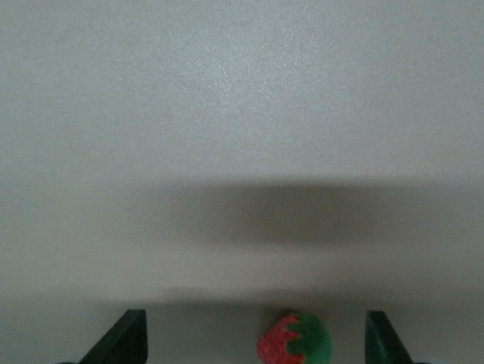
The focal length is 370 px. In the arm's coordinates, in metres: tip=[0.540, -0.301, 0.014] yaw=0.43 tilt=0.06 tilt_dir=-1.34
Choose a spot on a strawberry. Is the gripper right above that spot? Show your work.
Strawberry: pixel (295, 349)
Where the gripper would land: (259, 298)
Gap right in the image ≈ 0.017 m
Gap up in the image ≈ -0.016 m
Image right, in the arm's axes = (cos(yaw), sin(yaw)) = (cos(0.43), sin(0.43)) = (0.909, 0.417)
Image up, in the arm's axes = (-sin(yaw), cos(yaw)) = (-0.417, 0.909)
Move = gap right × image right + gap up × image up = 0.017 × (0.909, 0.417) + (-0.016) × (-0.417, 0.909) = (0.022, -0.007) m
New position = tip + move = (0.540, -0.301) + (0.022, -0.007) = (0.562, -0.308) m
Length of the move = √(0.022² + (-0.007)²) = 0.023 m
Lined up (within 0.02 m)? 0.023 ≥ 0.02, so no
